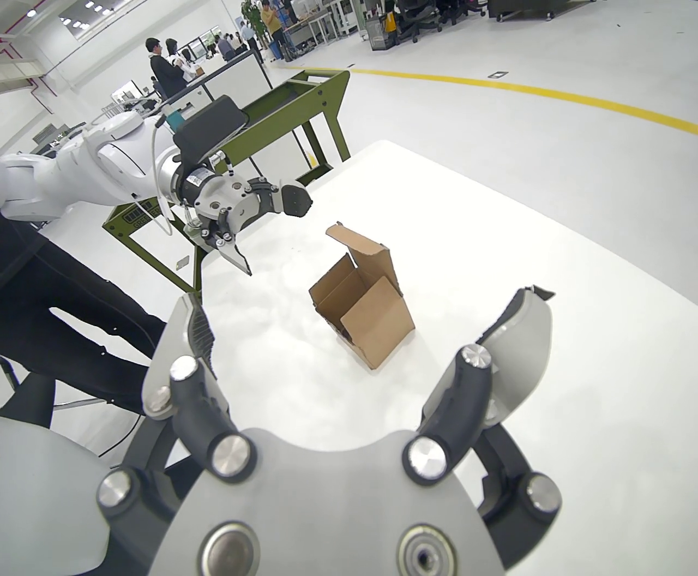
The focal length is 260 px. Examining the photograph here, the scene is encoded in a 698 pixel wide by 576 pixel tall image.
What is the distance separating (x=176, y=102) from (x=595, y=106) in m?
2.376

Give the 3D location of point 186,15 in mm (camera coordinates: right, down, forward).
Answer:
(-2911, -4818, 4402)

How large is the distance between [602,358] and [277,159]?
80.53 inches

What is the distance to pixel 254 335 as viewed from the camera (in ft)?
1.522

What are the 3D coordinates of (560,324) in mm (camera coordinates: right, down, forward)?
(243, 55, 280)

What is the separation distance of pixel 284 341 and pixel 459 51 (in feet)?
11.372

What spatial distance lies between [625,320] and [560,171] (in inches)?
50.10

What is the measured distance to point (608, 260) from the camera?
295 millimetres

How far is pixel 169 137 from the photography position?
0.339 metres

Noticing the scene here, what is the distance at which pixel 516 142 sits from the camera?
139.1cm

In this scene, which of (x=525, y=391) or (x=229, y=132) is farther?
(x=229, y=132)

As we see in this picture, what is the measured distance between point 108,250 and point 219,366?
11.058 ft

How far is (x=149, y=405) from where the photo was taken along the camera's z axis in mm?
77

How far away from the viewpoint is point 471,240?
1.295 feet

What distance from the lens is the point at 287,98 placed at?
2.956 feet

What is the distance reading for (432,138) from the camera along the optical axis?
5.677ft

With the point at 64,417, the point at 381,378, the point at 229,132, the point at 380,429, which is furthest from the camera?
the point at 64,417

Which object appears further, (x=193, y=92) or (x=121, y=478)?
(x=193, y=92)

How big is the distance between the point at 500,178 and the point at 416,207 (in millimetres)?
1088

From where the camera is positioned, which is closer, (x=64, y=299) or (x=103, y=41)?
(x=64, y=299)

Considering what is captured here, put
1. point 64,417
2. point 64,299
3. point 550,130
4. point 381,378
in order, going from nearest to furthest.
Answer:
point 381,378
point 64,299
point 550,130
point 64,417

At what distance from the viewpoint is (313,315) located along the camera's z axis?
0.438 m

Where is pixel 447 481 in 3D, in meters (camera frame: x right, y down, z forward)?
(0.022, 0.044, 0.053)
